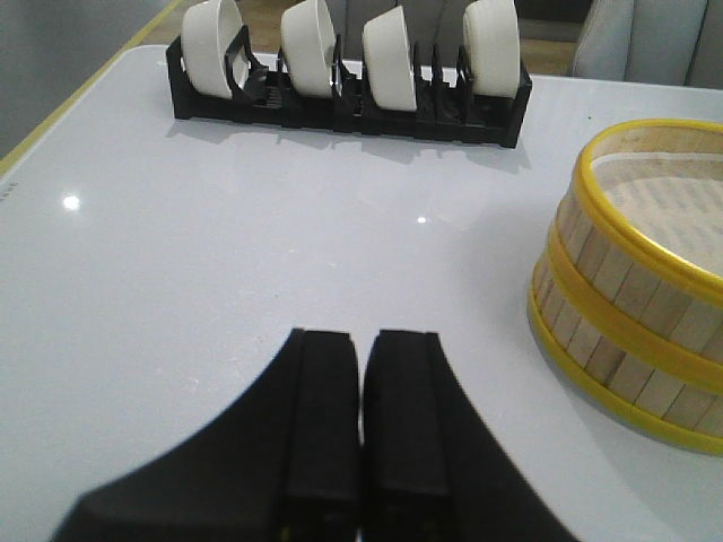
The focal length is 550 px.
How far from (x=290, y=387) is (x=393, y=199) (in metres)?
0.467

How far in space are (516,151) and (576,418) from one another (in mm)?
358

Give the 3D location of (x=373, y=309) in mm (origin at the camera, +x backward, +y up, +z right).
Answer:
(-433, -50, 8)

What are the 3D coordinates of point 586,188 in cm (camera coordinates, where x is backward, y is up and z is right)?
(-35.1, 3.7, 14.1)

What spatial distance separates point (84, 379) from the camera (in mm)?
365

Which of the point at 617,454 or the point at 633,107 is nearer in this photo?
the point at 617,454

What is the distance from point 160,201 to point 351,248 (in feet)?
0.616

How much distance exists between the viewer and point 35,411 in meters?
0.345

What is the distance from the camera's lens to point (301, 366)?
102mm

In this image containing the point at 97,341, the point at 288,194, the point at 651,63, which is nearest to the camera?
the point at 97,341

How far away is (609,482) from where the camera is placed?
0.337m

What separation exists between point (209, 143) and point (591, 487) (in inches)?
19.05

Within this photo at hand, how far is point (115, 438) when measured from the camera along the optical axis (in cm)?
33.5

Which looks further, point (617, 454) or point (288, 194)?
point (288, 194)

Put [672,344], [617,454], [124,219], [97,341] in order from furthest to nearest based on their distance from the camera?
1. [124,219]
2. [97,341]
3. [617,454]
4. [672,344]

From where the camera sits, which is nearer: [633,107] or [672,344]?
[672,344]

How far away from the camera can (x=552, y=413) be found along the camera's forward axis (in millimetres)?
372

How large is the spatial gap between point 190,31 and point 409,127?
0.261 m

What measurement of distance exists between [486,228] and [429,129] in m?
0.170

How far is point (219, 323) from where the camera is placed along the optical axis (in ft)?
1.343

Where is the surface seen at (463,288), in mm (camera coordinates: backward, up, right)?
(-460, -35, 84)

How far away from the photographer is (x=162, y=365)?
37.8cm

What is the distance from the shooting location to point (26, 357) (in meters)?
0.375
